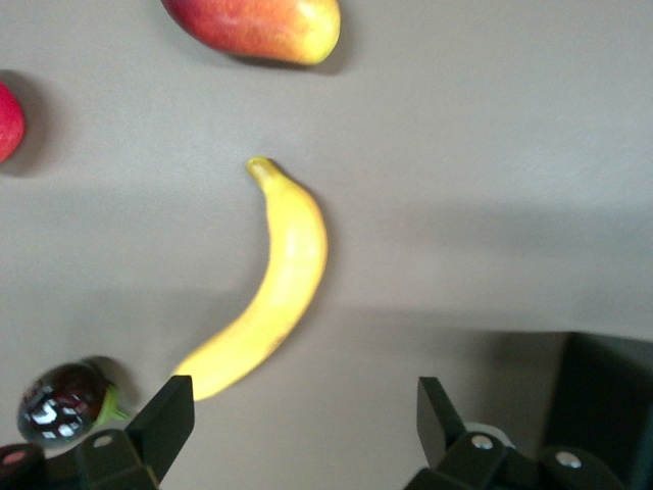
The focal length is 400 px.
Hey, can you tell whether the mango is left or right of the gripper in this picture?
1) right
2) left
2) left
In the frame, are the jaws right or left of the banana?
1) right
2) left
1) right
